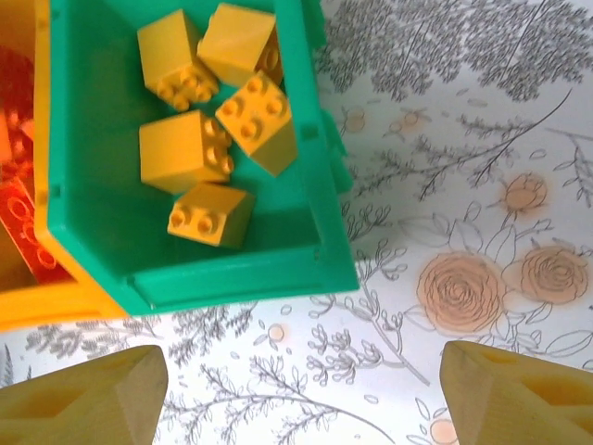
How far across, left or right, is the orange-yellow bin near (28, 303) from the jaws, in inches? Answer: The left-right offset of the orange-yellow bin near (28, 303) with respect to the end effector is 5.9 inches to the left.
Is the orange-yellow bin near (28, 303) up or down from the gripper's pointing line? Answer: In gripper coordinates, pointing straight at the orange-yellow bin near (28, 303) requires the gripper to move down.
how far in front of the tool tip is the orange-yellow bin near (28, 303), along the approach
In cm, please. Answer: The forward offset of the orange-yellow bin near (28, 303) from the gripper's fingertips along the gripper's axis is 9.2 centimeters.
